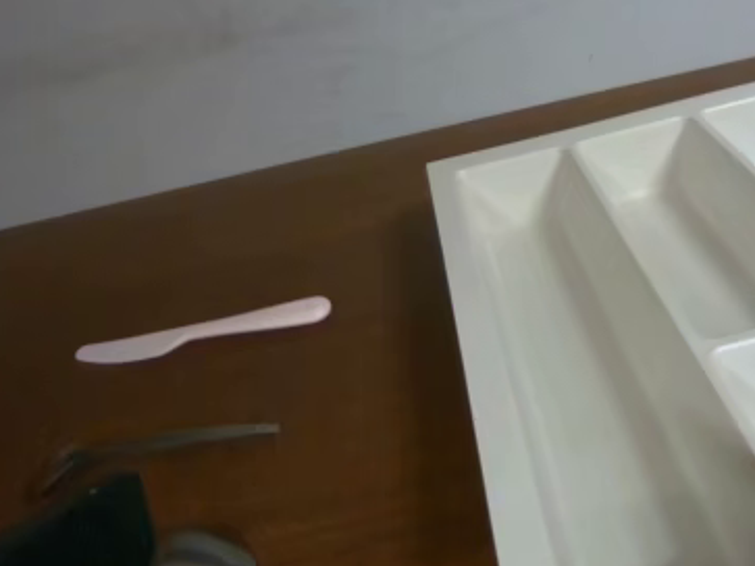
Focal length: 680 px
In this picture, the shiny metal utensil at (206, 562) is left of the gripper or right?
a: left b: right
a
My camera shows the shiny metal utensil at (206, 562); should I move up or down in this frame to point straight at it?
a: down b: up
a
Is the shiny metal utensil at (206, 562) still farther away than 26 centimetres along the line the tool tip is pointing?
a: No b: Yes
a
